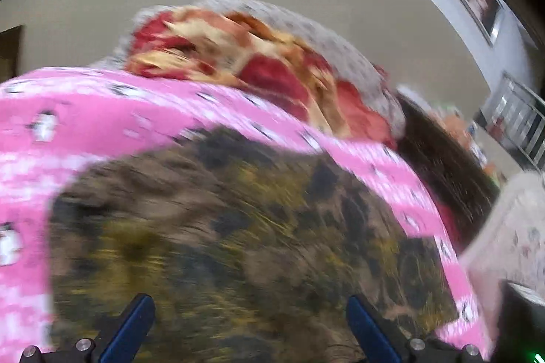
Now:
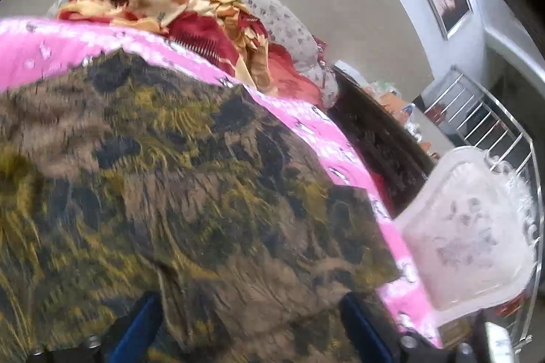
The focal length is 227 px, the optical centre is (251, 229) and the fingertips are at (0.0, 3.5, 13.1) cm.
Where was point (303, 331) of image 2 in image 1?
out of view
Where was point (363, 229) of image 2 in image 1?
[428, 276]
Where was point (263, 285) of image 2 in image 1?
[344, 331]
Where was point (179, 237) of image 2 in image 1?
[284, 298]
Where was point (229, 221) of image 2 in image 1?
[322, 285]
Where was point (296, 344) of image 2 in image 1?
out of view
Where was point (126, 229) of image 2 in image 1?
[245, 291]
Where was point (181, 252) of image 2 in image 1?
[286, 309]
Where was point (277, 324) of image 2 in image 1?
[351, 361]
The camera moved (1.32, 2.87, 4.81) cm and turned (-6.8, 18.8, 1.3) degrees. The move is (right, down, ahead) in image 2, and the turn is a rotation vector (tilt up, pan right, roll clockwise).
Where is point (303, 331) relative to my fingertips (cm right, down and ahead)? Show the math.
Match in image 1: out of view, so can't triangulate
Depth ≈ 15.9 cm
Right of the camera ≈ 4.0 cm
Down from the camera ≈ 7.9 cm
From the fingertips = (right, down, depth) - fingertips = (4.0, 7.9, 15.9) - (0.0, 3.5, 13.1) = (4.0, 4.4, 2.8) cm
If I closed now, would that point be between the fingertips? no
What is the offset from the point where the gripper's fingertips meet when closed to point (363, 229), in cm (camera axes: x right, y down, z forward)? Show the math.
Match in image 1: (428, 276)
Lens distortion: too large to triangulate
Depth ≈ 27.1 cm
Right of the camera ≈ 14.7 cm
Down from the camera ≈ 0.0 cm
From the fingertips = (right, down, depth) - fingertips = (14.7, 0.0, 27.1) - (0.0, 3.5, 13.1) = (14.7, -3.5, 14.0) cm
If I closed now, would that point be between the fingertips? no
